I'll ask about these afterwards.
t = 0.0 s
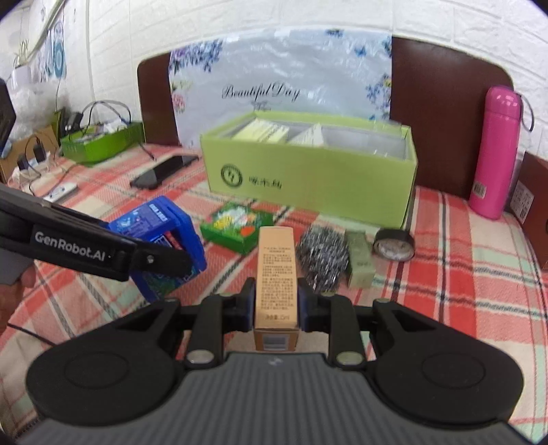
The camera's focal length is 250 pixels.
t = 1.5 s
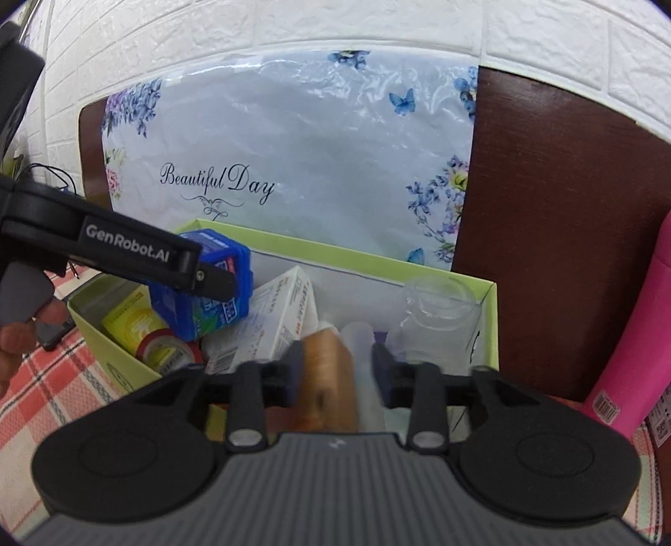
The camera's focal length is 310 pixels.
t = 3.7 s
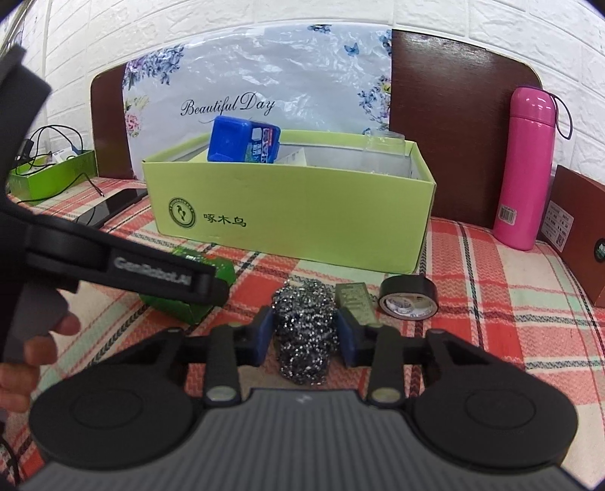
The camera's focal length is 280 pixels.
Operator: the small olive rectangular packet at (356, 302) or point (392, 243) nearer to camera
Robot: The small olive rectangular packet at (356, 302) is the nearer one.
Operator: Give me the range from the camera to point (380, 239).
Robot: About 8.8 inches from the camera.
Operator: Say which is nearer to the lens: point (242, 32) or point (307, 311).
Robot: Point (307, 311), by the look of it.
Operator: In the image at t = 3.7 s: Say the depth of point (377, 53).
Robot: Somewhere near 11.0 inches.
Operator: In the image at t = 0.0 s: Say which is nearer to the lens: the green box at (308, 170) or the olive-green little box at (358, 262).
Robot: The olive-green little box is closest.
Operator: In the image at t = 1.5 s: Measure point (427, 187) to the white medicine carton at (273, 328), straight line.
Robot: ~5.5 inches
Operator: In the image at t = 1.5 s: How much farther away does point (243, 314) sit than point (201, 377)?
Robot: Something like 4.7 inches.
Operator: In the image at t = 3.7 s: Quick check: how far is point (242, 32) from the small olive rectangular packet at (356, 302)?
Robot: Somewhere around 15.3 inches.
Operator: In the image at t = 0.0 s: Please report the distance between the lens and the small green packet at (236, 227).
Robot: 10.6 inches from the camera.
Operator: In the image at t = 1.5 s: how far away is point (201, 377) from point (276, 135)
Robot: ~8.3 inches
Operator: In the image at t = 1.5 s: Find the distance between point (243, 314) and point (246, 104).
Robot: My estimate is 7.0 inches.
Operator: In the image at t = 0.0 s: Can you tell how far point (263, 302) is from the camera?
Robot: About 4.6 inches from the camera.
